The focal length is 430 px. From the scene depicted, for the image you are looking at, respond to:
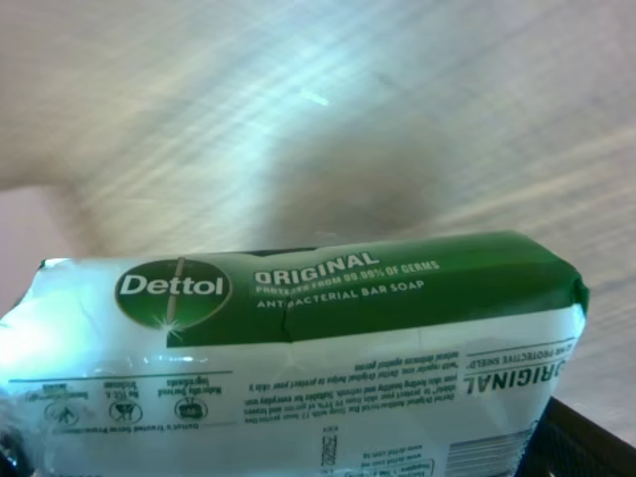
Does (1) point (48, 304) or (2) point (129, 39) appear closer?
(1) point (48, 304)

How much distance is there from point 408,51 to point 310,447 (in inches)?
7.84

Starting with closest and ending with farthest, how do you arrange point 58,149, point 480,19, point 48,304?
1. point 48,304
2. point 480,19
3. point 58,149

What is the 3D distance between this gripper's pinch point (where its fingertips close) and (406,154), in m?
0.161

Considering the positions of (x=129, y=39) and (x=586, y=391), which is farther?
(x=586, y=391)

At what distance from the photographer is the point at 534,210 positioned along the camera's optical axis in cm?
22.9

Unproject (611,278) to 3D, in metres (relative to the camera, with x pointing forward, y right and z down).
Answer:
(0.236, 0.155, 0.021)

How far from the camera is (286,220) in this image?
237mm

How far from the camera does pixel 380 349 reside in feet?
0.197

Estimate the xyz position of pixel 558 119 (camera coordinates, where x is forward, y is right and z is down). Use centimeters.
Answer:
(21.8, 11.8, -5.8)

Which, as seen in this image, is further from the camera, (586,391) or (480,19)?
(586,391)

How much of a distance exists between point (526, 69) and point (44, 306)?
8.95 inches

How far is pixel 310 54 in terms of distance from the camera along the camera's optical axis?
216 millimetres

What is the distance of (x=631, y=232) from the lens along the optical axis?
230 mm

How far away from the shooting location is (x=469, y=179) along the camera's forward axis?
0.227m

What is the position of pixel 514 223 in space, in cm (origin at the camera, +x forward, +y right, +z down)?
(23.1, 10.2, -0.8)

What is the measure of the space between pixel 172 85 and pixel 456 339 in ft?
0.690

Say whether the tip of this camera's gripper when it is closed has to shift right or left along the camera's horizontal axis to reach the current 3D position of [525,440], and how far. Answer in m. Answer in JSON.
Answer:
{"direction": "right", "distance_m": 0.040}

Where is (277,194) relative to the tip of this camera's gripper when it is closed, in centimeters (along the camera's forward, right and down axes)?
(13.9, -1.6, -5.9)

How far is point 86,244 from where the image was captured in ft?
0.806

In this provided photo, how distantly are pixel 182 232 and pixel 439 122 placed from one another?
0.151 m

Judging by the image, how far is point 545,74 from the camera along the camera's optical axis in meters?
0.213

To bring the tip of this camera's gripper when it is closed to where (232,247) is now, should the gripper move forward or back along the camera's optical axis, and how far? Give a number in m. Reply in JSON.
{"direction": "forward", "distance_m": 0.147}

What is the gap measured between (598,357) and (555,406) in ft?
0.686

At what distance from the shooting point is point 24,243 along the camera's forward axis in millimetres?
206

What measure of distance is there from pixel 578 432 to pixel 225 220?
197mm

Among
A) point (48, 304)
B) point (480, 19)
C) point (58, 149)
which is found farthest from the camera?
point (58, 149)
